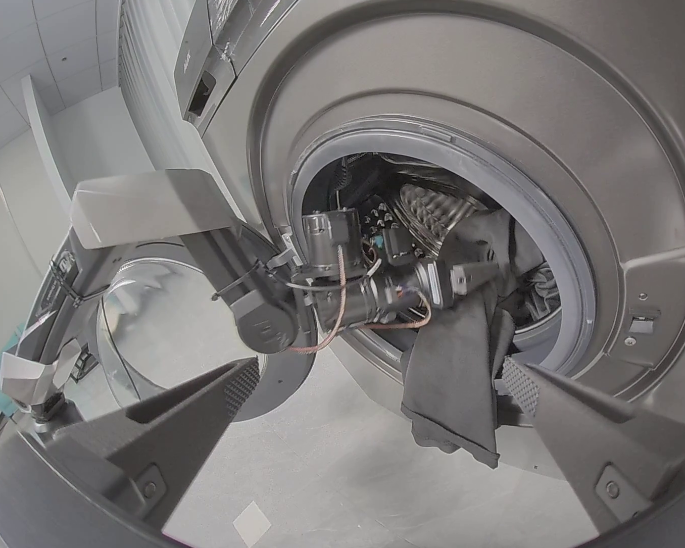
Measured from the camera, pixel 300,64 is 15.3 centimeters away.
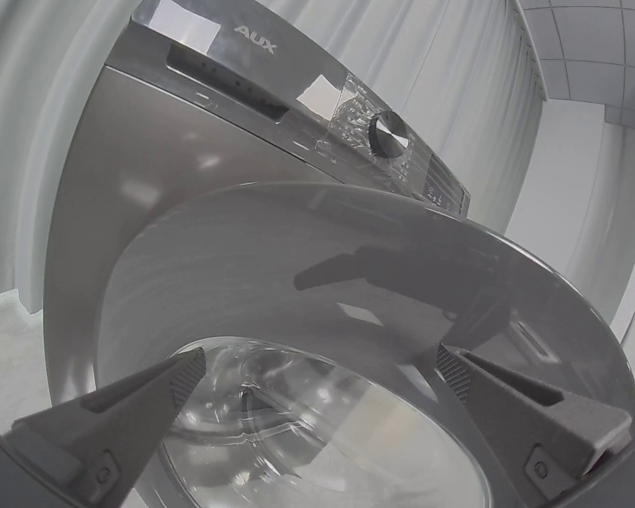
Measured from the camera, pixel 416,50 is 84.0 centimeters away.
